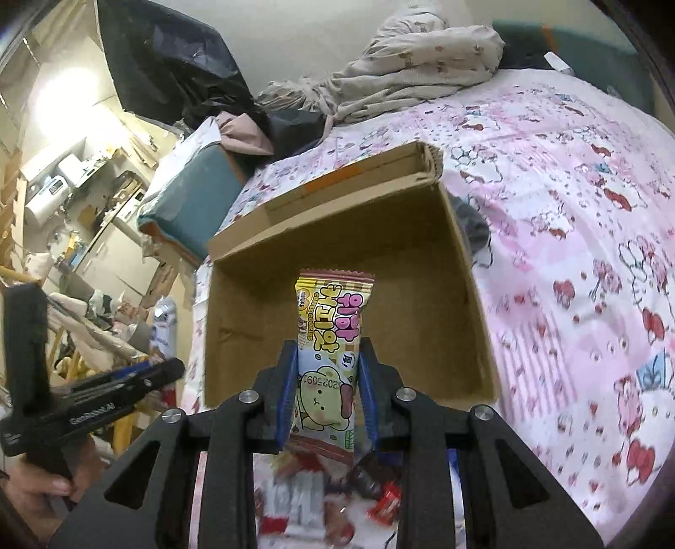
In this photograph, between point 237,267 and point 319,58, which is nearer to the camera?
point 237,267

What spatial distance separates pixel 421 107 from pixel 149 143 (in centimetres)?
318.6

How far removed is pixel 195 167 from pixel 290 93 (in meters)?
0.545

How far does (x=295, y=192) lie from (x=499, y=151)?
1.253ft

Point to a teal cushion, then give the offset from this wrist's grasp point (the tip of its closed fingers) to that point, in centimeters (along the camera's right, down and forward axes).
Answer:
[190,182], offset (-38.5, -31.4, 49.4)

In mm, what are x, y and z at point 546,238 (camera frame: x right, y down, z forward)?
(271, -52, 232)

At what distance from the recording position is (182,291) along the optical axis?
5.833ft

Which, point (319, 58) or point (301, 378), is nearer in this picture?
point (301, 378)

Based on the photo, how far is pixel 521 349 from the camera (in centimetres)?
20.0

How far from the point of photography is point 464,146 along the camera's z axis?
40.4cm

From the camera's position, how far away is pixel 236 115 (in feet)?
2.841

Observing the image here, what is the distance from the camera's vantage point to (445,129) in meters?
0.482

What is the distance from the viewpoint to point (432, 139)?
0.479 meters

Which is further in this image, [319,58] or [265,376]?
[319,58]

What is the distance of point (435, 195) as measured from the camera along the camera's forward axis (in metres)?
0.208

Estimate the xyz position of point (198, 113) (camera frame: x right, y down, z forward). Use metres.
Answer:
(-0.554, -0.720, 0.848)

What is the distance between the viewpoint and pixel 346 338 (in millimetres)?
107

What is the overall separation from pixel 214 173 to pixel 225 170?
0.239ft

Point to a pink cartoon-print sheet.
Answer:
(591,211)
